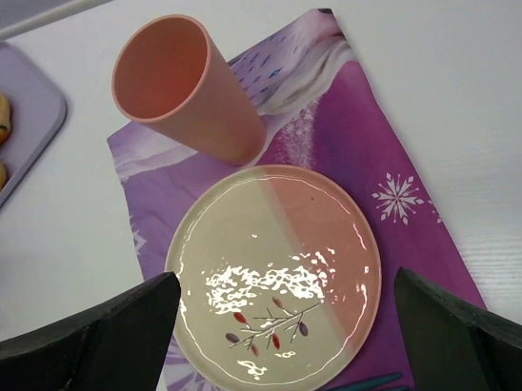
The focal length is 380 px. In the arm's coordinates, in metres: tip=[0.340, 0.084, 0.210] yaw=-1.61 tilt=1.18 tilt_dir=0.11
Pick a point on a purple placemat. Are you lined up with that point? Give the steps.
Purple placemat: pixel (302, 76)
Where the gripper would land if lowered straight down: (364, 309)
Error right in the image ≈ -0.047 m
Error up in the image ≈ 0.225 m
Image right, in the arm's axes = (cos(yaw), sin(yaw)) = (cos(-1.61), sin(-1.61)) = (-0.039, -0.999)
Image up, in the arm's axes = (-sin(yaw), cos(yaw)) = (0.999, -0.039)
Move = error right × image right + error up × image up = -0.047 × (-0.039, -0.999) + 0.225 × (0.999, -0.039) = (0.227, 0.038) m
New position = tip + move = (0.340, 0.084) + (0.227, 0.038) = (0.567, 0.122) m
Length of the move = √(0.227² + 0.038²) = 0.230 m
Lined up (within 0.02 m)? 0.230 ≥ 0.02, so no
